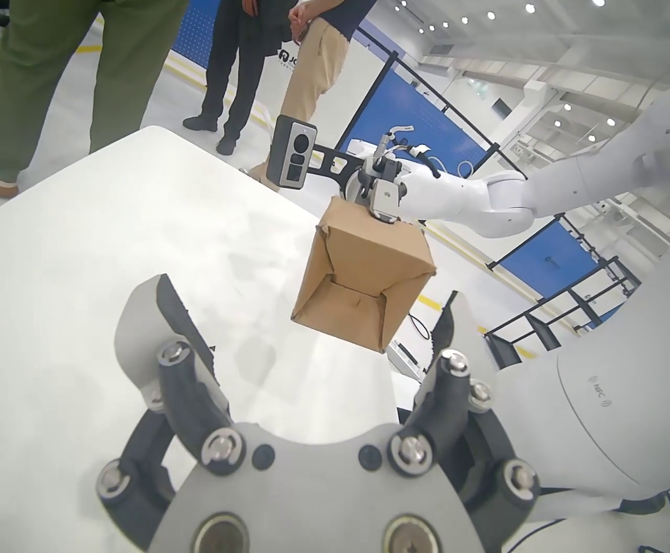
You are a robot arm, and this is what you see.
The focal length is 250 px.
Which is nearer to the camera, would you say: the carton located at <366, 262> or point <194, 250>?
The carton located at <366, 262>
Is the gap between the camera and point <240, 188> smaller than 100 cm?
Yes
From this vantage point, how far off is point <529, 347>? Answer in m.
About 2.586 m
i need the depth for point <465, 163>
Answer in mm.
About 2877 mm
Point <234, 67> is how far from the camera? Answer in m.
About 2.385 m
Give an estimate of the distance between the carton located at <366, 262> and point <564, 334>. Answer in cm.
About 477.2 cm
